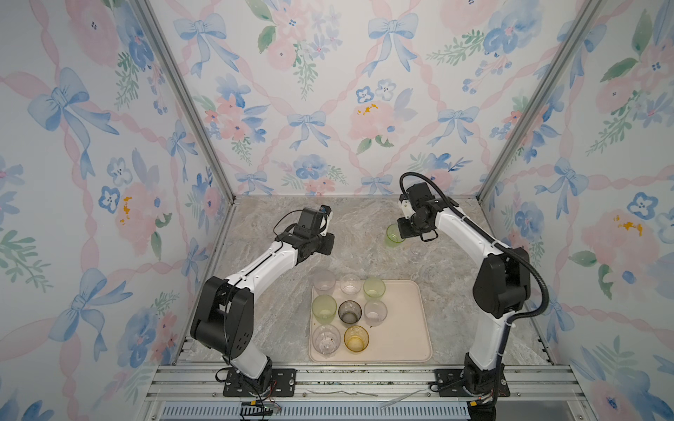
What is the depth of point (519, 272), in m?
0.52
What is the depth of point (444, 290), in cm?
95.2
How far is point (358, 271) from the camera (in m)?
1.00
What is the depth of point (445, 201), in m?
0.67
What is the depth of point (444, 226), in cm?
65.5
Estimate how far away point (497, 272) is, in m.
0.51
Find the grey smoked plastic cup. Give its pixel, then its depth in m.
(350, 311), 0.878 m
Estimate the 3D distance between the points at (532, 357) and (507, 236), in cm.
48.2
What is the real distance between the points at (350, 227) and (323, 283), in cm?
29.3
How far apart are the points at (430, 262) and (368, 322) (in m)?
0.35
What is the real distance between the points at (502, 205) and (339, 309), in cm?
84.4
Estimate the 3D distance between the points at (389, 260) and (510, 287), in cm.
51.4
